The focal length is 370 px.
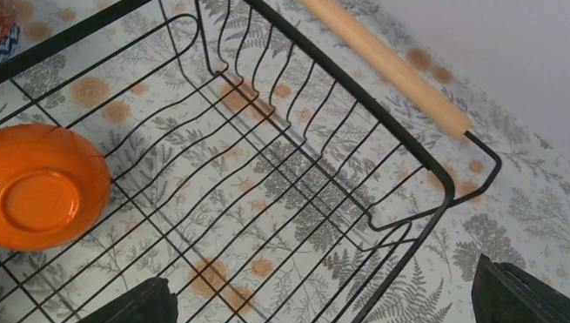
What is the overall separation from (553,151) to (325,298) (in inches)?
15.15

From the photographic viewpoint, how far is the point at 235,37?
1.662 feet

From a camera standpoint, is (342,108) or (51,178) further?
(342,108)

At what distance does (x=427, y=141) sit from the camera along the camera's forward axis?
18.90 inches

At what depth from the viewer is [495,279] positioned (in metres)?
0.083

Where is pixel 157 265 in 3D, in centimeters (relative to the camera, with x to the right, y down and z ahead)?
(-13.0, 10.6, 39.4)

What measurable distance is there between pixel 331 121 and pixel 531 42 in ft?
0.850

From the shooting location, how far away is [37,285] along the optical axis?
14.83 inches

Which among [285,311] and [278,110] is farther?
[278,110]

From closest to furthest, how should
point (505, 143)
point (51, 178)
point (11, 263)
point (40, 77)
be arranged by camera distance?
point (51, 178) → point (11, 263) → point (40, 77) → point (505, 143)

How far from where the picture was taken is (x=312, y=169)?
1.474 ft

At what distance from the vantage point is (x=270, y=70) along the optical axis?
0.493 m

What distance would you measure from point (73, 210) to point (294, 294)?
0.733 ft

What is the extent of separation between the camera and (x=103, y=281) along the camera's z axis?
38.3 cm

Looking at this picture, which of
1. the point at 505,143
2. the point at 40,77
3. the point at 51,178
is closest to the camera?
the point at 51,178

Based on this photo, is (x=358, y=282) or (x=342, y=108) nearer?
(x=358, y=282)

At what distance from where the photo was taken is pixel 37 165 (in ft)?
1.041

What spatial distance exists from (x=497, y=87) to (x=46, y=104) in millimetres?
573

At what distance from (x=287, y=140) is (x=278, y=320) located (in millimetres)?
204

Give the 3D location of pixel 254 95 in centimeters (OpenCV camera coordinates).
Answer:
(-3.8, -8.4, 47.8)

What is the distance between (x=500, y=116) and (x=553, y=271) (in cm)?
21.6

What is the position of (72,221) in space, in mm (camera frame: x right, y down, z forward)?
(-180, 51, 331)

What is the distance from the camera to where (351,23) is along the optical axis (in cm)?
28.7
